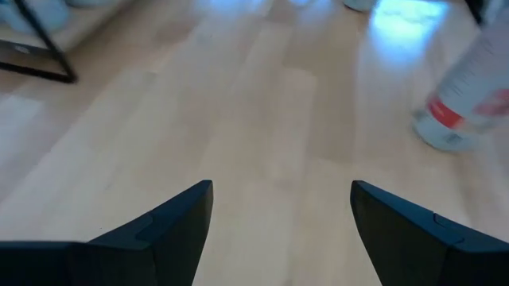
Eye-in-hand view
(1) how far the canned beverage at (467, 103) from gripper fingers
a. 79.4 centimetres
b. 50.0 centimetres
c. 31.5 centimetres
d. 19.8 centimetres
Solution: d
